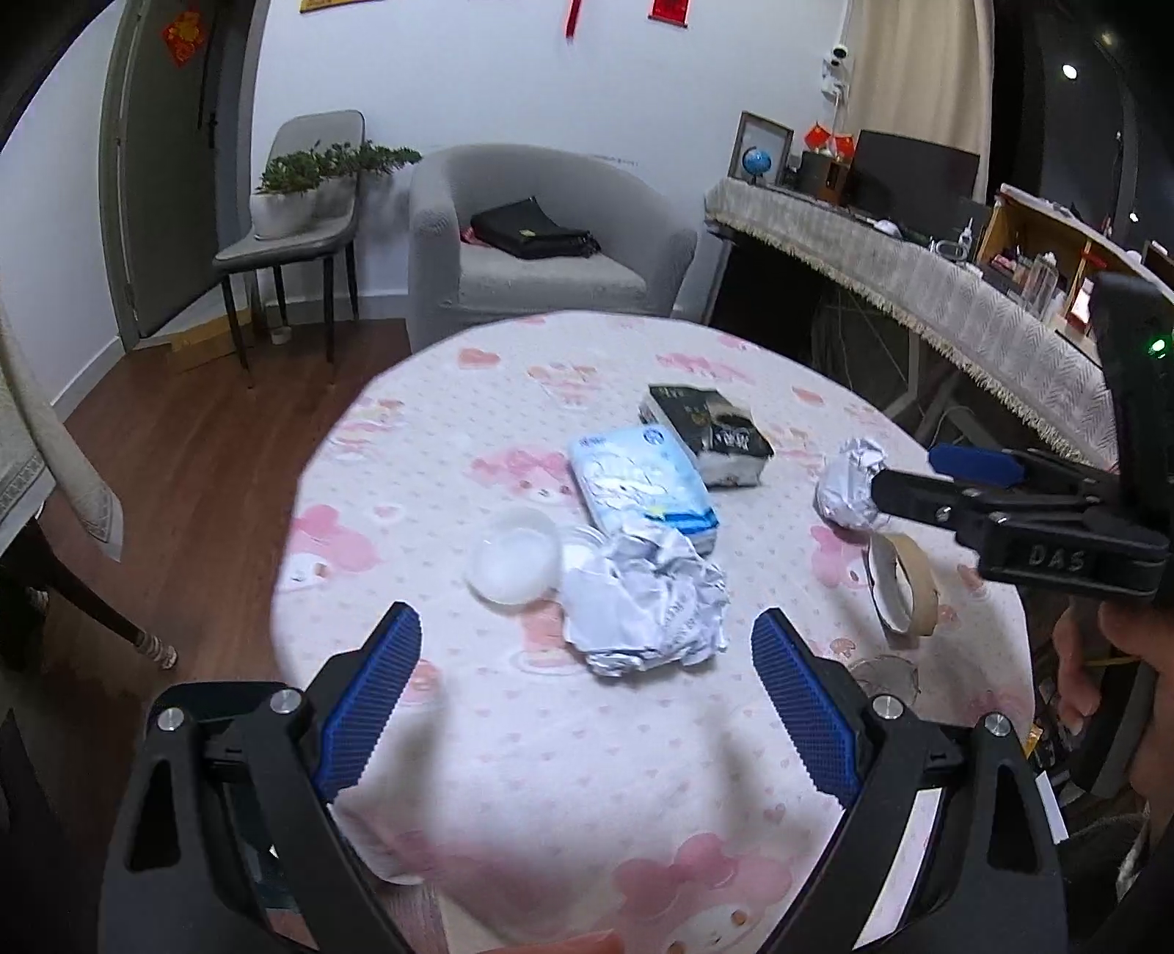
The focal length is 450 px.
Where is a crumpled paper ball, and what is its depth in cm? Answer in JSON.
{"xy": [646, 606], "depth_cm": 14.2}
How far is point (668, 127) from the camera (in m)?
1.201
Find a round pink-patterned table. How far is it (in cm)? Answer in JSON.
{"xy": [588, 771], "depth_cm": 12.6}
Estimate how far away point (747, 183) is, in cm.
122.8
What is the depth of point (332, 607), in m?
0.152
